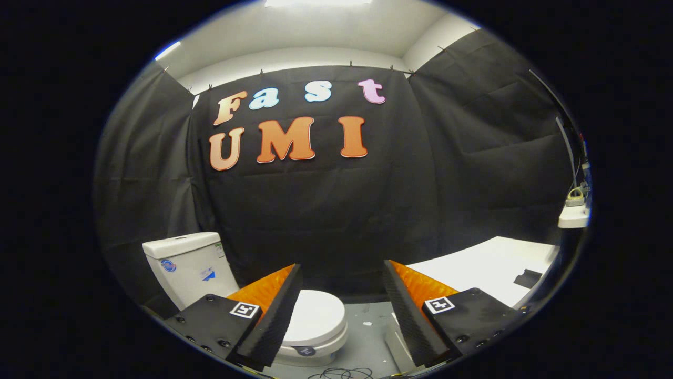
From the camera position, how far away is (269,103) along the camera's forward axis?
1053mm

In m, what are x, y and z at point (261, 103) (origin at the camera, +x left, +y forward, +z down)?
(0.636, 1.046, -0.810)

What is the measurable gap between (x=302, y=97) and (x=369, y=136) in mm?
622

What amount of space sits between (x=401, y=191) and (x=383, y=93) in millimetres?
930

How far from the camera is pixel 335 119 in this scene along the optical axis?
110.1cm

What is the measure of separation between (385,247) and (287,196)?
81.8cm

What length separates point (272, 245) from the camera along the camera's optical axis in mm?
1118

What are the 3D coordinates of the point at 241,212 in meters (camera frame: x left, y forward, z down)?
(0.744, 1.092, 0.168)

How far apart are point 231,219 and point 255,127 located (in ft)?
2.680

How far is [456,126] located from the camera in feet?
3.257

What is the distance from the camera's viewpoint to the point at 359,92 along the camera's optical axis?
1.116 m

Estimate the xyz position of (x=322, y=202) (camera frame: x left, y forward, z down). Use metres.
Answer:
(0.125, 1.119, 0.078)

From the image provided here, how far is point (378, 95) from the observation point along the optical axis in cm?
113.2

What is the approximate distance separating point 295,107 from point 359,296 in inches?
70.81

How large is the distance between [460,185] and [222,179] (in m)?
1.805

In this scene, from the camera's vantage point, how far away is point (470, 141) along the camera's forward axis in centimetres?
94.0

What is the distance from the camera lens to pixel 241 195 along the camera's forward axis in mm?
1084

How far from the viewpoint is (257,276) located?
1118mm
